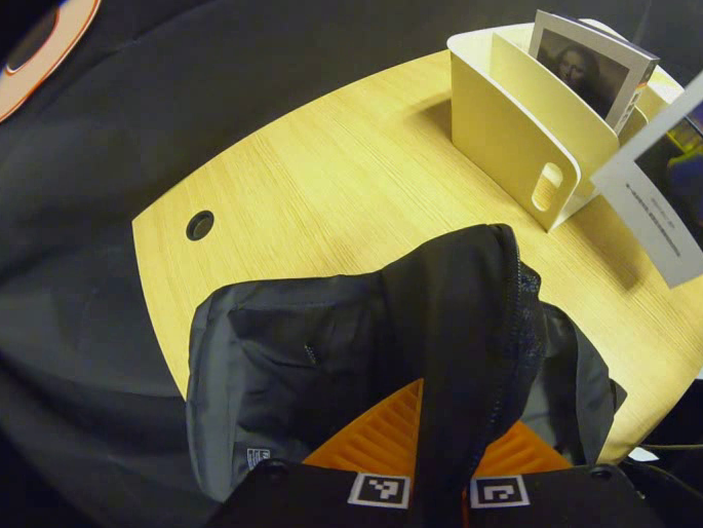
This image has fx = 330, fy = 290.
What's the camera's distance to the point at (491, 491)? (in cm) Just the number. Answer: 5.9
What's the camera's distance to the point at (254, 337)? (in cm) Just the number. Answer: 32.0
What's the camera's distance to the point at (321, 195)? (in cm) Just the number. Answer: 46.2
What's the camera's distance to the point at (600, 97)? (in cm) Just the number. Answer: 25.3
What's the camera's distance to the point at (260, 160)? (in cm) Just the number. Answer: 52.2
What's the camera's distance to the point at (474, 53)? (in cm) Just the number. Answer: 31.8
